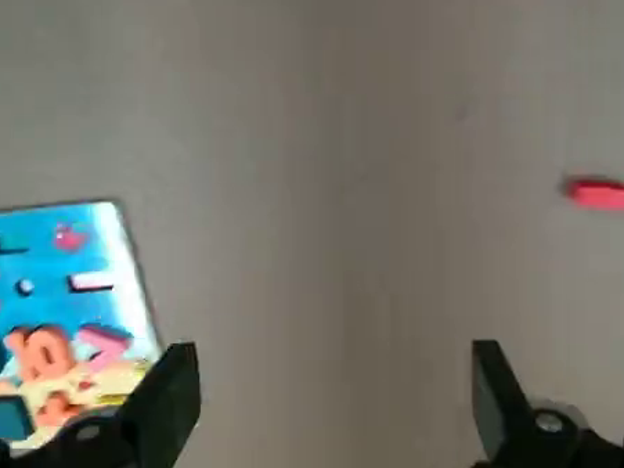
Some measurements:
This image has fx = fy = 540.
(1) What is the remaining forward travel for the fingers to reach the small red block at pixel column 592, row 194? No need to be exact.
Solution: 14 centimetres.
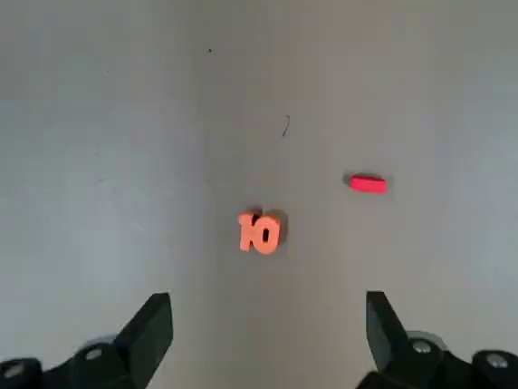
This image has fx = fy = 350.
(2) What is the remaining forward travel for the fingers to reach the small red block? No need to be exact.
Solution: 17 centimetres.
